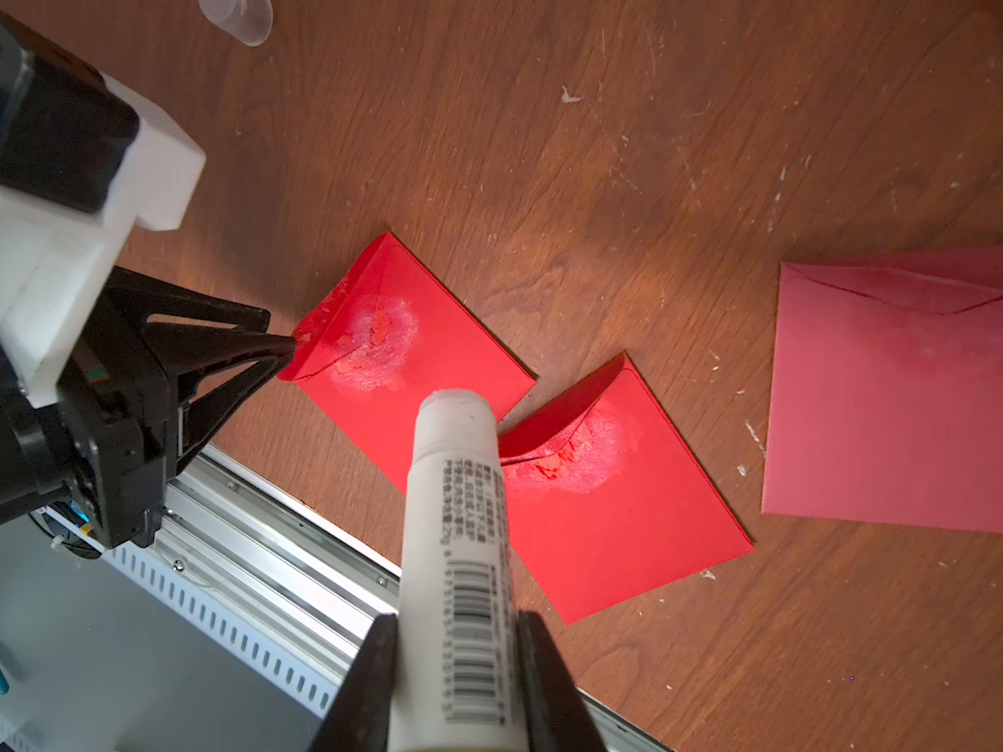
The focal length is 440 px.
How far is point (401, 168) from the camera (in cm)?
22.8
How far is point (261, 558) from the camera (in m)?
0.33
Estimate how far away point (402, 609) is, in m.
0.08
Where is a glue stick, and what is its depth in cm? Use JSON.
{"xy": [455, 727], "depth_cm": 6.5}
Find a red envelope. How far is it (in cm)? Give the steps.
Location: (943, 394)
Edges: (934, 526), (956, 250)
Span in the image = √((956 - 934)² + (526 - 250)²) = 277 px
Physical span ≈ 10.8 cm
Distance from the camera = focal length · physical span / span in the image = 440 · 10.8 / 277 = 17.2 cm
